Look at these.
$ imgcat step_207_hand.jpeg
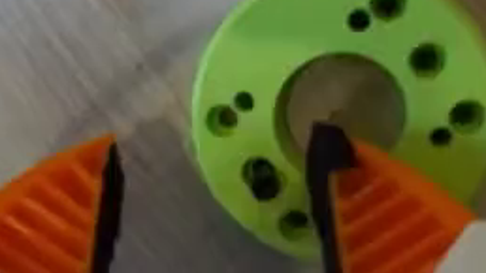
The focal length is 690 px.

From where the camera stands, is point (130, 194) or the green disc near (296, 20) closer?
the green disc near (296, 20)
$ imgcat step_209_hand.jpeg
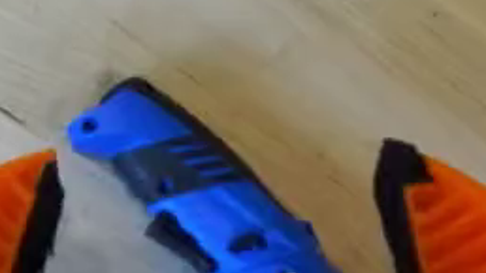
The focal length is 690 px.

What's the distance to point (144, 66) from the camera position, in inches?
13.6in
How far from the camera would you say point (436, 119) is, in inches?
15.8in
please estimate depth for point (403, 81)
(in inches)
15.8in
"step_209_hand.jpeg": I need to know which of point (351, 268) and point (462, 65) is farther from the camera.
point (462, 65)
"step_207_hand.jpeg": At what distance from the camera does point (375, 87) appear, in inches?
8.7in
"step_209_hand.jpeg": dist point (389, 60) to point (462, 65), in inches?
2.0in
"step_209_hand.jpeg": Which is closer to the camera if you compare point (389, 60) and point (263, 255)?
point (263, 255)
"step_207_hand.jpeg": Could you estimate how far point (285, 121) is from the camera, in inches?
8.7in
